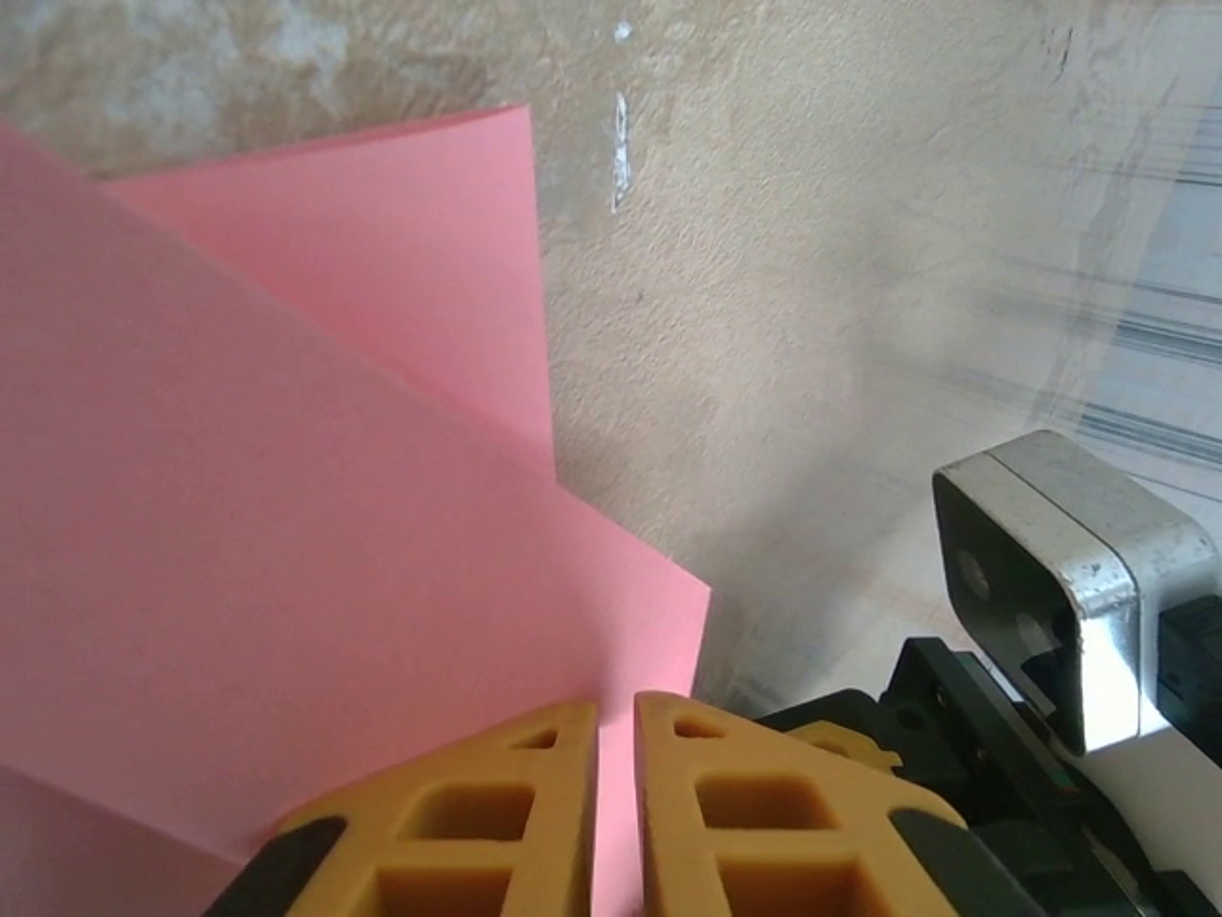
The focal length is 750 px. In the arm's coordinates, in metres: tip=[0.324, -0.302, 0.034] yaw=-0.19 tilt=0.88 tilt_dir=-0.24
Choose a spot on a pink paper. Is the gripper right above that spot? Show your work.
Pink paper: at (281, 581)
Spot straight below the gripper: (592, 714)
Gap right in the picture ≈ -0.031 m
Gap up in the picture ≈ 0.036 m
Picture right, in the arm's axes = (cos(yaw), sin(yaw)) = (cos(-0.19), sin(-0.19)) = (0.982, -0.189)
Picture up, in the arm's axes = (-sin(yaw), cos(yaw)) = (0.189, 0.982)
Move = gap right × picture right + gap up × picture up = -0.031 × (0.982, -0.189) + 0.036 × (0.189, 0.982) = (-0.024, 0.041) m
Goal = tip + move = (0.324, -0.302) + (-0.024, 0.041) = (0.300, -0.261) m
Distance to move = √((-0.024)² + 0.041²) = 0.048 m
Lined up (within 0.02 m)? 0.048 ≥ 0.02, so no
